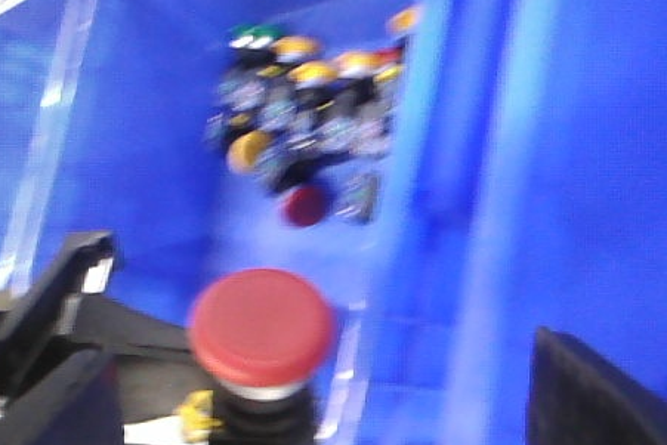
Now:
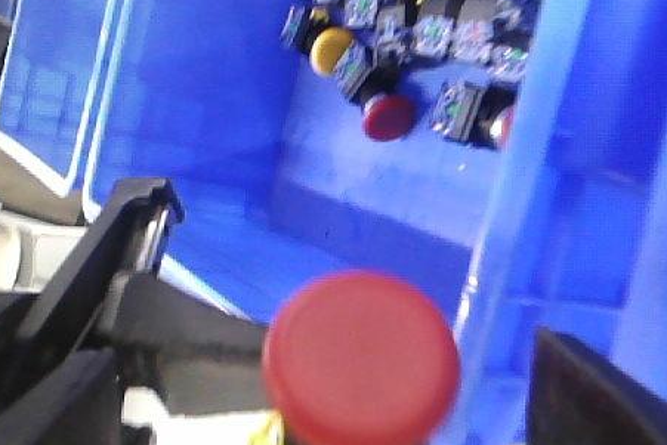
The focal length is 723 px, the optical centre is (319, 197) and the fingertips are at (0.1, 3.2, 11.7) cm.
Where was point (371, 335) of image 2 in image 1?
[267, 308]
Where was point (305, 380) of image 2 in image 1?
[218, 339]
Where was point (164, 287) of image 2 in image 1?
[111, 304]
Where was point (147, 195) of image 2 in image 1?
[95, 243]
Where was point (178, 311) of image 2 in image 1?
[122, 321]
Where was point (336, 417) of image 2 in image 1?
[240, 361]
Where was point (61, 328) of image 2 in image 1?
[24, 338]
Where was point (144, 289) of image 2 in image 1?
[94, 306]
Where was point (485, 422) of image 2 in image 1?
[377, 426]
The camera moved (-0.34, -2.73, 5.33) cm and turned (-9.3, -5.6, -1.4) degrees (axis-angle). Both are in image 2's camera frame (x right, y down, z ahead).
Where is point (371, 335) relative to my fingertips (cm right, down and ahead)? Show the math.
Same point in image 1: (267, 308)
Lens distortion: small
Without the rotation = (267, 308) rotated by (9.3, 5.6, 1.4) degrees = (337, 189)
Shift in y = 189 - 335 = -146 px
Pixels from centre = 189 - 197 = -8 px
Depth = (focal length * move down - pixels from centre * move ahead) / shift = (723 * (-2.73) - (-8) * 5.33) / (-146) = (-1973.79 - (-42.64)) / (-146) = -1931.15 / (-146) = 13.2 cm
Right of the camera = (x - centre x) * depth / focal length = (371 - 319) * 13.2 / 723 = 0.9 cm
Down from the camera = (y - centre y) * depth / focal length = (335 - 197) * 13.2 / 723 = 2.5 cm
From the fingertips = (right, down, depth) - fingertips = (0.9, 2.5, 13.2) - (0.1, 3.2, 11.7) = (0.8, -0.7, 1.5) cm
Between the fingers? no
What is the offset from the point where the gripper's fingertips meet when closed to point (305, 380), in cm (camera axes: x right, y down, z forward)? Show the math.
Same point in image 1: (218, 339)
Lens distortion: small
Without the rotation = (218, 339) rotated by (9.3, 5.6, 1.4) degrees = (289, 218)
Shift in y = 218 - 380 = -162 px
Pixels from centre = 218 - 197 = 21 px
Depth = (focal length * move down - pixels from centre * move ahead) / shift = (723 * (-2.73) - 21 * 5.33) / (-162) = (-1973.79 - 111.93) / (-162) = -2085.72 / (-162) = 12.9 cm
Right of the camera = (x - centre x) * depth / focal length = (305 - 319) * 12.9 / 723 = -0.2 cm
Down from the camera = (y - centre y) * depth / focal length = (380 - 197) * 12.9 / 723 = 3.3 cm
From the fingertips = (right, down, depth) - fingertips = (-0.2, 3.3, 12.9) - (0.1, 3.2, 11.7) = (-0.3, 0.1, 1.2) cm
Between the fingers? maybe
